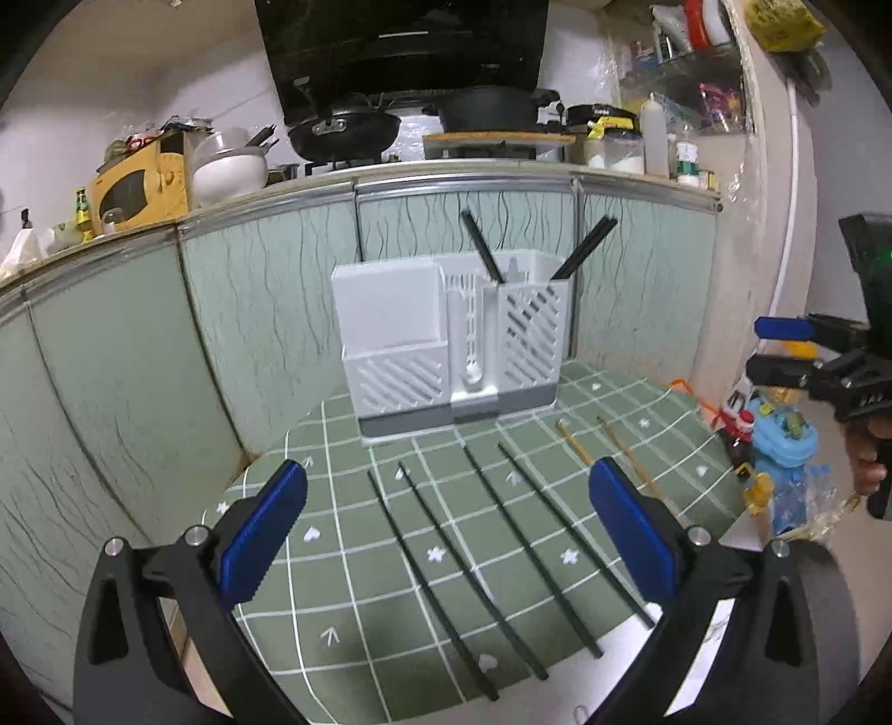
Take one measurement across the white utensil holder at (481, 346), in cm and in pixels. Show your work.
Physical span ≈ 18.7 cm
Opposite edges: (447, 254), (468, 419)
Span in the image = √((468 - 447)² + (419 - 254)²) = 166 px
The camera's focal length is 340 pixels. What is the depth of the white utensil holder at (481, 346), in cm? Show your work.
Distance = focal length · physical span / span in the image = 340 · 18.7 / 166 = 38.3 cm
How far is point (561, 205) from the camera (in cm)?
61.9
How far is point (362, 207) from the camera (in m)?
0.604
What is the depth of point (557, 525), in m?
0.261
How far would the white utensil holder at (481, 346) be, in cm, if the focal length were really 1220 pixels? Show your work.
Distance = focal length · physical span / span in the image = 1220 · 18.7 / 166 = 137.4 cm
